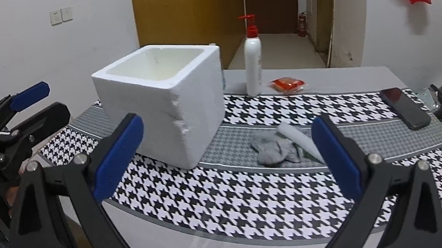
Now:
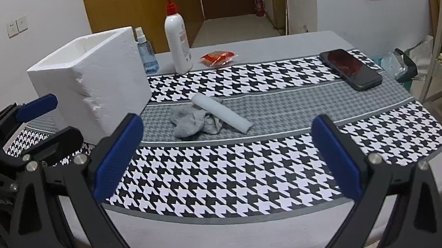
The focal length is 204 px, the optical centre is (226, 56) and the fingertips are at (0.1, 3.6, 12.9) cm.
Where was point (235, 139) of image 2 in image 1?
[316, 168]
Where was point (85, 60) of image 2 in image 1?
[182, 82]
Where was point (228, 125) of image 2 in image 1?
[309, 154]
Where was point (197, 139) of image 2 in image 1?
[280, 166]
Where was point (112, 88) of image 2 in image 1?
[199, 110]
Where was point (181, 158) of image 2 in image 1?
[266, 184]
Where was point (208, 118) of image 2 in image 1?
[292, 147]
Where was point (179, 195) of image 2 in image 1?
[268, 219]
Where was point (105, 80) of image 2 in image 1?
[195, 102]
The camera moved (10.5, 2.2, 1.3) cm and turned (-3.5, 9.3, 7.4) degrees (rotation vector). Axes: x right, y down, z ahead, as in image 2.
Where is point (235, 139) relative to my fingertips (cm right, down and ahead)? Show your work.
Same point in image 1: (316, 168)
Lens distortion: too large to triangulate
Depth by eye ≈ 28.7 cm
Right of the camera ≈ 1.3 cm
Down from the camera ≈ 12.3 cm
Offset = (right, down, depth) - fingertips = (1.3, 12.3, 28.7) - (0.1, 3.6, 12.9) = (1.2, 8.7, 15.8) cm
If I closed now, would that point be between the fingertips? no
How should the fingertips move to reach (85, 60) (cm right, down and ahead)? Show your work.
Same point in image 1: (182, 82)
Lens distortion: too large to triangulate
Depth by eye ≈ 24.1 cm
Right of the camera ≈ -20.2 cm
Down from the camera ≈ 0.5 cm
Offset = (right, down, depth) - fingertips = (-20.2, 0.5, 24.1) - (0.1, 3.6, 12.9) = (-20.3, -3.1, 11.2) cm
If I closed now, would that point be between the fingertips? no
